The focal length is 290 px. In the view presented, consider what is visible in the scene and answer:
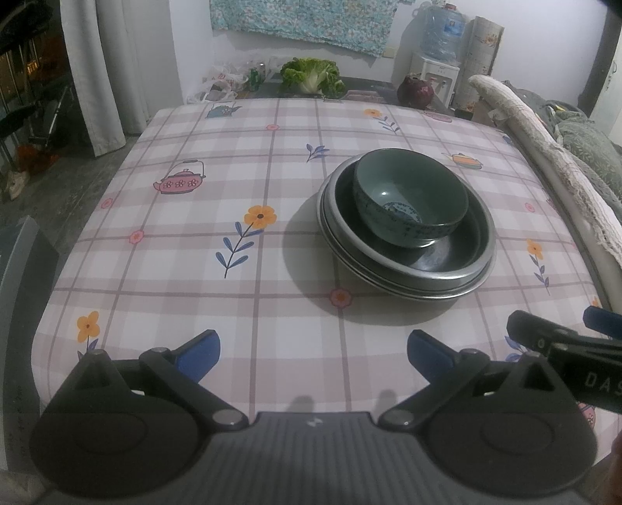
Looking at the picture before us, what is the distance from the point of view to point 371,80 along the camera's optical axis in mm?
792

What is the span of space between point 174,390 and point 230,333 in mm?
173

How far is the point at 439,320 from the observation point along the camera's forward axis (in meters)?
0.256

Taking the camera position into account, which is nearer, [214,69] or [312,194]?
[312,194]

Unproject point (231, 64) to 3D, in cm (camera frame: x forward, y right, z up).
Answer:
(170.1, -59.4, 147.2)

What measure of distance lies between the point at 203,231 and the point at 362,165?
0.185 metres

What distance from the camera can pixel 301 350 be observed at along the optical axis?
235 millimetres

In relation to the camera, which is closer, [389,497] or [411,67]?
[389,497]

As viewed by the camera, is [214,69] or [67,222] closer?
[67,222]

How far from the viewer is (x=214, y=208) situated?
32.8 centimetres

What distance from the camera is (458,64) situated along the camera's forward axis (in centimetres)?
146.5

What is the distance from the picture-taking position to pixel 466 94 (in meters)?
1.671

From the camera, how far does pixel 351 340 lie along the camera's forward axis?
243mm

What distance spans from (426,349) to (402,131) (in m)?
0.470

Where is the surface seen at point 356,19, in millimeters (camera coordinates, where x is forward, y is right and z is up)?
(1452, 305, 1698)

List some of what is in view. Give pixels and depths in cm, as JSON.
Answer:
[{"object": "dark metal dish", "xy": [447, 258], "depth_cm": 29.1}, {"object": "leafy cabbage", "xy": [311, 76], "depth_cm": 61.5}, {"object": "curtain", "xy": [101, 70], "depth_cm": 90.6}, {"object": "red cabbage", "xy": [415, 91], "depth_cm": 61.5}, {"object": "tablecloth", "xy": [233, 194], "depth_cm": 34.3}, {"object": "dark green bowl", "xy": [410, 202], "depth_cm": 31.5}]

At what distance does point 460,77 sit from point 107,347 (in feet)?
7.690

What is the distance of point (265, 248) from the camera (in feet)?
0.971
